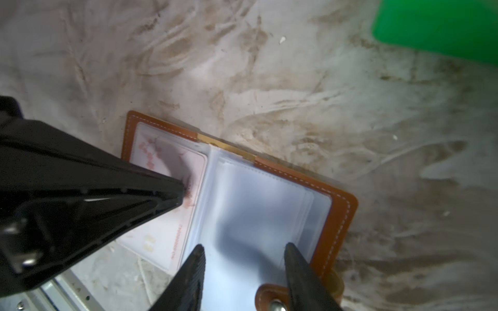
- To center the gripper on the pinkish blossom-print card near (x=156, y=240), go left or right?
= left
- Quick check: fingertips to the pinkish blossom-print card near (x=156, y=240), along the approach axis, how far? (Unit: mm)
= 32
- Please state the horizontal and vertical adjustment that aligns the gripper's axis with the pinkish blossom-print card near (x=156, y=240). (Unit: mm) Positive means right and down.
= -68, 30
